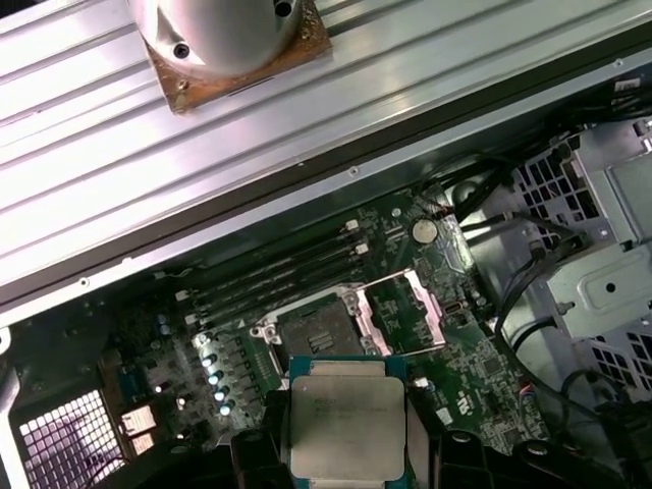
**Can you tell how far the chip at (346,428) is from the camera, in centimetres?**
15.0 centimetres

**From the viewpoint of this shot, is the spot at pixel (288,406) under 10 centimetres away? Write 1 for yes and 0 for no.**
0

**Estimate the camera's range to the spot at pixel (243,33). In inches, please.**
12.5 inches

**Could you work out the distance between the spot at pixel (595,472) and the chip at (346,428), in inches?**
3.1 inches

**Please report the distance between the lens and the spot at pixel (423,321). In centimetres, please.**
33.2 centimetres

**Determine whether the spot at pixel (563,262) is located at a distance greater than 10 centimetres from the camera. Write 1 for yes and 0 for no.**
1

